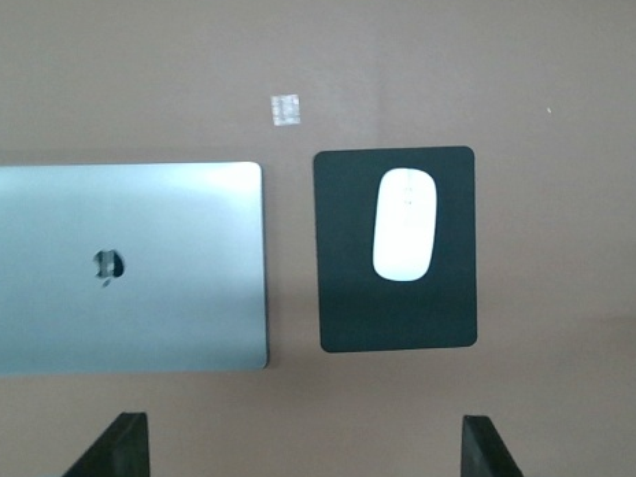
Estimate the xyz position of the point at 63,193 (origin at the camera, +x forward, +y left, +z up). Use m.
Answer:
(0.532, 0.251, 0.044)

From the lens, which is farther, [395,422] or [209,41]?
[395,422]

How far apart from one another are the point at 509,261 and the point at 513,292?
0.03m

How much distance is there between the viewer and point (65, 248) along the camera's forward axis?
538mm

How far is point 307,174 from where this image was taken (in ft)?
1.75

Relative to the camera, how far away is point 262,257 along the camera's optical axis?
1.751ft

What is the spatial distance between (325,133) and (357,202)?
0.07 metres

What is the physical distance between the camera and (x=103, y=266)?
1.767ft

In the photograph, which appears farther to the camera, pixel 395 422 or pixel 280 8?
pixel 395 422

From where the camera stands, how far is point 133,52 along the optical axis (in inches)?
20.64

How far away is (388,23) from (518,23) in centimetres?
13.0

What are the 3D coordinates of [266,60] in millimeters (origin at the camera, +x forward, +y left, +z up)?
(522, 50, 175)

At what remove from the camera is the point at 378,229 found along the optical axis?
1.762ft

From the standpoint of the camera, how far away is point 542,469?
563 millimetres

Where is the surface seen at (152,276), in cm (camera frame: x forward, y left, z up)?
(53.8, 16.5, -3.7)

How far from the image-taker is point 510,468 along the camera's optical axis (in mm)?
118

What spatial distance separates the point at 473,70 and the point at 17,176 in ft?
1.52

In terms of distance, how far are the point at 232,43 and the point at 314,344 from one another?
31.4cm

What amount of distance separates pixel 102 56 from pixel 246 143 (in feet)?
0.54

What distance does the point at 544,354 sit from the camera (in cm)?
54.9
